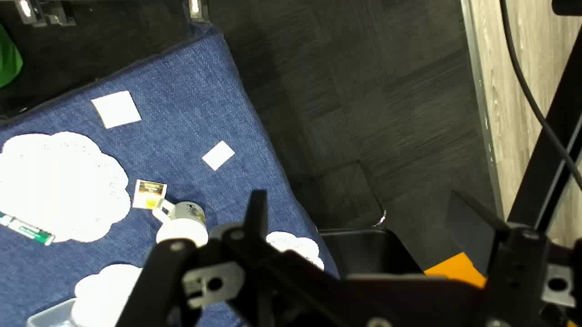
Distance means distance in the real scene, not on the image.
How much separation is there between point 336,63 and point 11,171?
126.1 centimetres

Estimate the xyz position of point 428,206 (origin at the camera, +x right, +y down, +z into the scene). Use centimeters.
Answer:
(82.8, 25.8, 205.1)

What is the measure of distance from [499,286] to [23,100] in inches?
67.41

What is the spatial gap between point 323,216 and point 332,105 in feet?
2.06

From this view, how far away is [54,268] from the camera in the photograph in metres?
0.72

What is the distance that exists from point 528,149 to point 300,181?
4.868 feet

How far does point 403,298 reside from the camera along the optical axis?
3.47 inches

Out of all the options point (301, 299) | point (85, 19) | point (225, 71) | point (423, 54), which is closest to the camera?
point (301, 299)

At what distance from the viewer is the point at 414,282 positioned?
9.5cm

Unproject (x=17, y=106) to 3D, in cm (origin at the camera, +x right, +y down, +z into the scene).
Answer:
(-110.5, -23.1, 133.9)

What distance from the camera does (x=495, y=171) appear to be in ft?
6.87

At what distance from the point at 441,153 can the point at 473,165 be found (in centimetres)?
27.8

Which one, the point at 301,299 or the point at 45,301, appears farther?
the point at 45,301

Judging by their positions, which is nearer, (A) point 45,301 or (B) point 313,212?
(A) point 45,301

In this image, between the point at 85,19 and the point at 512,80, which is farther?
the point at 512,80

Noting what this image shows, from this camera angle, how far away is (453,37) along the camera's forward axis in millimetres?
1626

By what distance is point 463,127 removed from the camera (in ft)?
6.17

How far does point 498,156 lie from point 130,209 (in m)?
2.09

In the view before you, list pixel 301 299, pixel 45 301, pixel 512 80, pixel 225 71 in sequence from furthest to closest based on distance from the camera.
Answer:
pixel 512 80 → pixel 45 301 → pixel 225 71 → pixel 301 299

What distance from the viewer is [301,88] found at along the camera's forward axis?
5.082 feet

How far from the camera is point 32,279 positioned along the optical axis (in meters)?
0.72

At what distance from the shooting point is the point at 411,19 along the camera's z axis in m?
1.54

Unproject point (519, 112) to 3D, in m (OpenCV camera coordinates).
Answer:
(1.309, -0.303, 1.942)
